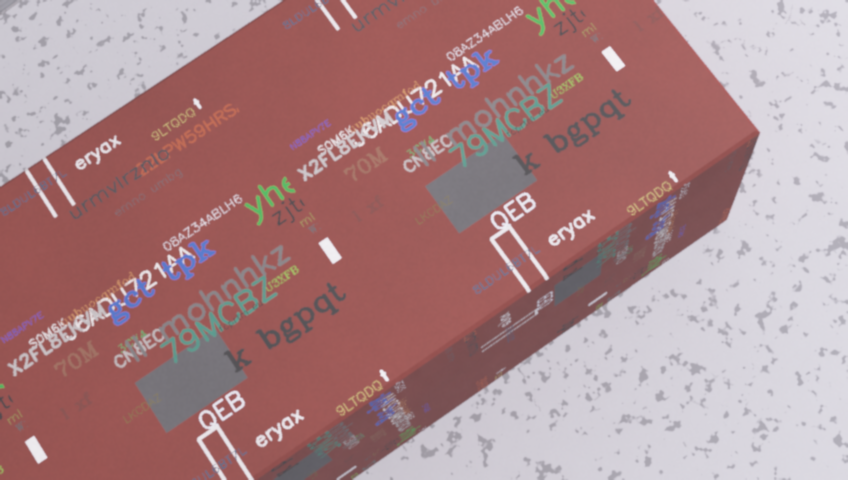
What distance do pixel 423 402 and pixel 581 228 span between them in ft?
0.187

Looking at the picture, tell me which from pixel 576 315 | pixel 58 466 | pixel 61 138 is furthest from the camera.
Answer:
pixel 61 138

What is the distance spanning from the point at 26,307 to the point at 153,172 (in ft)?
0.123

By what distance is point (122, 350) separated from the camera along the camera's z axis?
1.035ft

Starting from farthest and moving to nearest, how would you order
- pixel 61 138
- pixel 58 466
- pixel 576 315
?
pixel 61 138
pixel 576 315
pixel 58 466

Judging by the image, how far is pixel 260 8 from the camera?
1.328 feet

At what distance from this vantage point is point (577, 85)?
0.322m

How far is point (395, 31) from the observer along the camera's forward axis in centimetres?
32.9

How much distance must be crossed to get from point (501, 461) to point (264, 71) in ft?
0.358

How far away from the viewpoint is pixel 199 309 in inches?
12.45

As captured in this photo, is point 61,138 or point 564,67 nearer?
point 564,67

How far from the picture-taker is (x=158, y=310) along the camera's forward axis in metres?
0.317

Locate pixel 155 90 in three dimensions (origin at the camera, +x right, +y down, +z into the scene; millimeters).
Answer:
(-56, -31, 330)

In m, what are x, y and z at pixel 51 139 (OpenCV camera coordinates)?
(-0.095, -0.026, 0.400)

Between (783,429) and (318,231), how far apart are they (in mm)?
124

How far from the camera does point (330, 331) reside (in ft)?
1.027

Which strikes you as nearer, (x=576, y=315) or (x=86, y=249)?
(x=86, y=249)

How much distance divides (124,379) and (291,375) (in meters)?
0.034

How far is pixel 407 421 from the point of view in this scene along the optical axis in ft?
1.149

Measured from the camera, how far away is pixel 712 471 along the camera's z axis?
1.196 feet

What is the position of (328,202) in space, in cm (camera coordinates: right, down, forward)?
(-1.9, -0.8, 32.0)

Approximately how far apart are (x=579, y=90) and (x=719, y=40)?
84 millimetres
